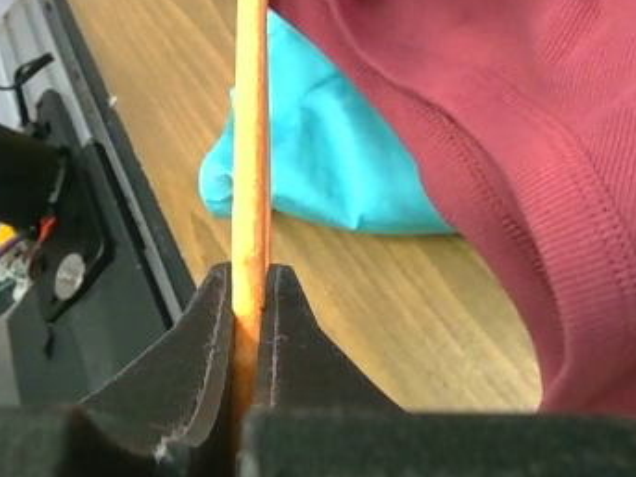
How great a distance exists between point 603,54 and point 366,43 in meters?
0.088

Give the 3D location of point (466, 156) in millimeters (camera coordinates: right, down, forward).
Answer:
(44, -25, 221)

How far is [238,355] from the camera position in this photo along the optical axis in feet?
0.322

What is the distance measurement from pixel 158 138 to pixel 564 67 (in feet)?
0.968

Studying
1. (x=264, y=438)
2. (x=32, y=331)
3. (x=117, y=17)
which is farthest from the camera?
(x=117, y=17)

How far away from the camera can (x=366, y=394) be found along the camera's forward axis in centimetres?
8.6

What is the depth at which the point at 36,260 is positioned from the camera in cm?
48.2

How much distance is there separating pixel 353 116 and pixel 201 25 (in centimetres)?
20.2

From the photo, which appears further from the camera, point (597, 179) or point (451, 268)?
point (451, 268)

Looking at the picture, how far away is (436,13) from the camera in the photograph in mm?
249

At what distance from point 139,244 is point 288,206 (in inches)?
6.47

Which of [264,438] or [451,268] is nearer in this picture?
[264,438]

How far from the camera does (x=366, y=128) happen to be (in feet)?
0.922

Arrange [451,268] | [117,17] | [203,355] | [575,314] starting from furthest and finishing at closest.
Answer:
[117,17]
[451,268]
[575,314]
[203,355]

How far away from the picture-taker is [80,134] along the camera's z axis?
0.508 meters

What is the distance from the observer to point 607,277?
16.6cm

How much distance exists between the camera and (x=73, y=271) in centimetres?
44.6

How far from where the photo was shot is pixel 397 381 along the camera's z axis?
27.7 cm

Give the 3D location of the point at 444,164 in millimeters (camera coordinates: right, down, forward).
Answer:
(39, -23, 227)

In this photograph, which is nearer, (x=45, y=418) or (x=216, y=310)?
(x=45, y=418)

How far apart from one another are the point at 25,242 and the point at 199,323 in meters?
0.439

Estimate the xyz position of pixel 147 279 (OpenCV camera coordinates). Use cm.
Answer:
(-9.5, 2.2, 40.5)

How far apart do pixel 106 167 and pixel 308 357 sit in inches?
15.86
